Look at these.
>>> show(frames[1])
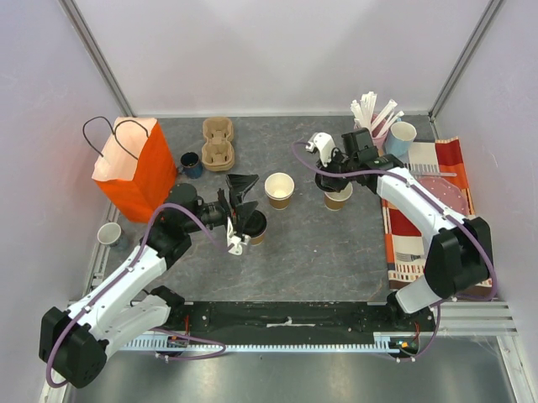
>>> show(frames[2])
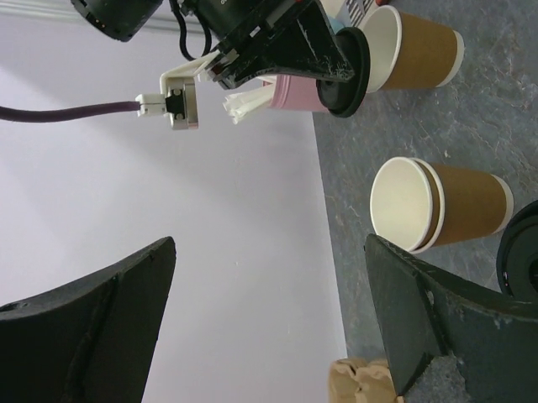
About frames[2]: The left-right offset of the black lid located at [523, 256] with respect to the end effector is 14.2cm right.
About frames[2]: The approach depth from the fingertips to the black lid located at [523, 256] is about 1.3cm.
